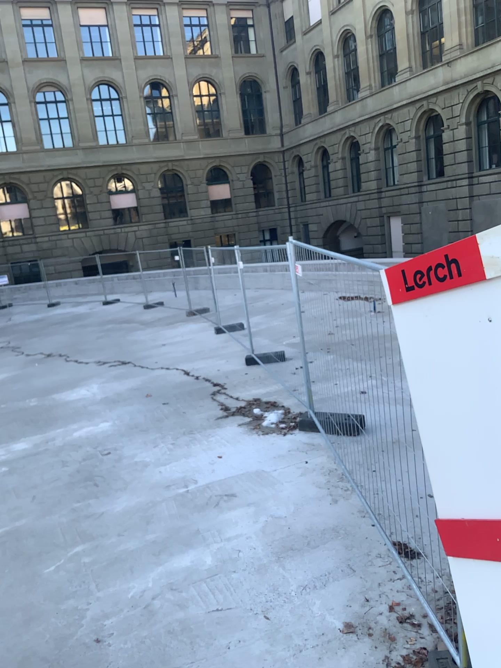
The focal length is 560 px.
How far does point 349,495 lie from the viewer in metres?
4.45

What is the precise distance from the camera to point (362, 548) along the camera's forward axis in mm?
3793

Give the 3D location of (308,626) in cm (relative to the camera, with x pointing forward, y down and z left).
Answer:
(316, 170, -33)

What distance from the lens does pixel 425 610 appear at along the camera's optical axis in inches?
124

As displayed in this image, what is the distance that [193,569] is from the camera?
3736mm

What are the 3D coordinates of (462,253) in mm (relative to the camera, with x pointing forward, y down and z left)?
(1868, -246, -712)

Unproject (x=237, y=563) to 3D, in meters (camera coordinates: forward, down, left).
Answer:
(3.75, 1.59, 0.08)

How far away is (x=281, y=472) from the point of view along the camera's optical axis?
4891 millimetres

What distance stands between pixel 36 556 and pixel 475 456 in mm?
3408

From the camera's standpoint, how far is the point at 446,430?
2047 mm

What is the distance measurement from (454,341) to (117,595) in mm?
2790

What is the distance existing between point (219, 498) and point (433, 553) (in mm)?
1722

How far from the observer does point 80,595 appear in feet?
11.9

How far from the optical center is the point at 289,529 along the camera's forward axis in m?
4.06

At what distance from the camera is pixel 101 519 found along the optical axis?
14.7ft
